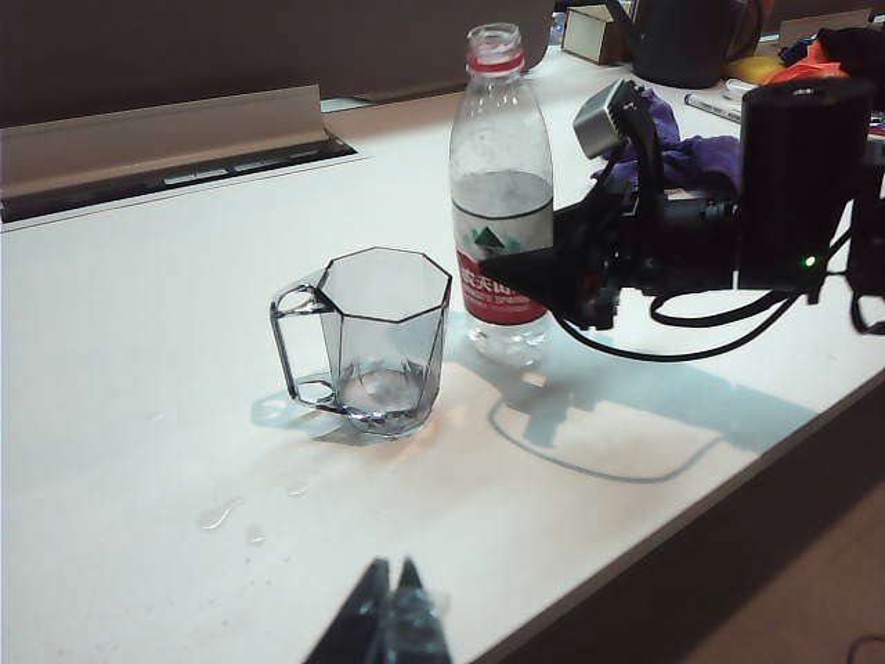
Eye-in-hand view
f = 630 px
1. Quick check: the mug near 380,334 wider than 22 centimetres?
No.
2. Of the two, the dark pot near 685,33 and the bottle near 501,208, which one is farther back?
dark pot
